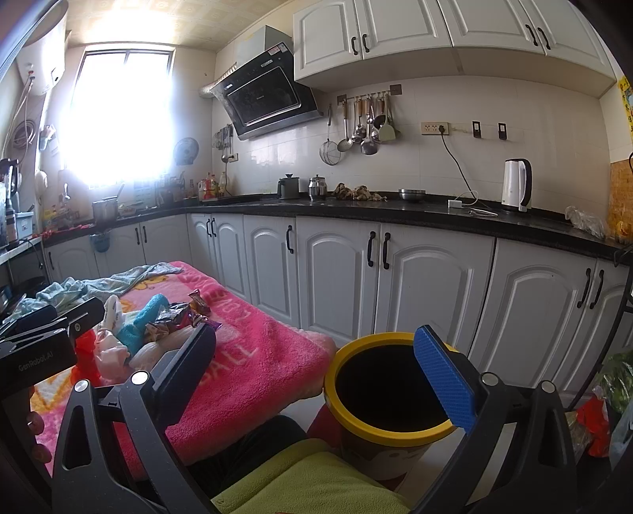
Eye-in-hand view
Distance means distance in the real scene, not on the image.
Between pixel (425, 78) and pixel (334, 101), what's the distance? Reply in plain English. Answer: Between pixel (425, 78) and pixel (334, 101), the distance is 61.9 cm.
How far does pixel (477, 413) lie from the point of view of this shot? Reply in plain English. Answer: Looking through the camera, pixel (477, 413) is about 5.3 cm away.
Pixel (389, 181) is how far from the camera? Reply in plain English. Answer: The picture puts pixel (389, 181) at a depth of 128.5 cm.
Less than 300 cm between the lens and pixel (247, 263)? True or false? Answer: true
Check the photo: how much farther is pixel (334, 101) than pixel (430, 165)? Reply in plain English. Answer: The distance from the camera to pixel (334, 101) minus the distance to pixel (430, 165) comes out to 23.2 cm.
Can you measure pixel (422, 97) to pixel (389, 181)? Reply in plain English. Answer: Pixel (422, 97) and pixel (389, 181) are 54.9 cm apart.
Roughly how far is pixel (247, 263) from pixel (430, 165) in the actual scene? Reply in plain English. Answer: Pixel (247, 263) and pixel (430, 165) sit about 116.3 cm from each other.
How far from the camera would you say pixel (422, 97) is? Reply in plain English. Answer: Looking through the camera, pixel (422, 97) is about 101.5 cm away.
